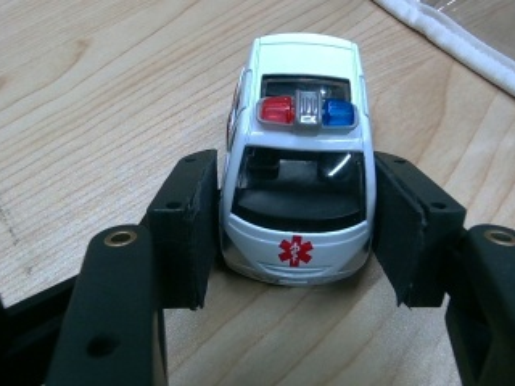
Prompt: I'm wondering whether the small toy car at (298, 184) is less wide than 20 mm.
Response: no

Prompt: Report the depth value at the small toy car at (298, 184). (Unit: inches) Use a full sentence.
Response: In camera coordinates, the small toy car at (298, 184) has a depth of 3.5 in.

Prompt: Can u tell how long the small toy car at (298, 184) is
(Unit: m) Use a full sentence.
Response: The object referred to as the small toy car at (298, 184) is roughly 0.068 m long.

